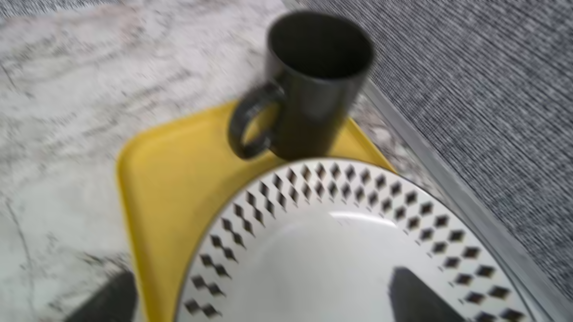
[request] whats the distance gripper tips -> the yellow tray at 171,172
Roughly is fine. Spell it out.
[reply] six inches
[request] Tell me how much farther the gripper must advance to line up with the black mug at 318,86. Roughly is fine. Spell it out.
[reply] four inches
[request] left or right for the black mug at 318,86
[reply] right
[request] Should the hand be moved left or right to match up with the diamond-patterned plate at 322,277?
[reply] right
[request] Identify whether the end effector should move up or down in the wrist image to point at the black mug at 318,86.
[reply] up
